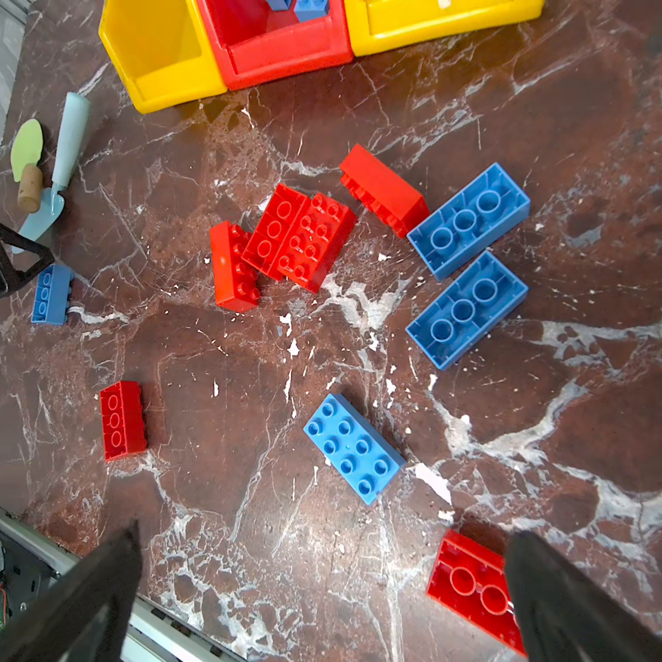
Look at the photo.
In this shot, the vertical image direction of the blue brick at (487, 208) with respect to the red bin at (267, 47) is down.
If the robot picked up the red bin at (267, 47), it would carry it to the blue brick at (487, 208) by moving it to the right in the frame.
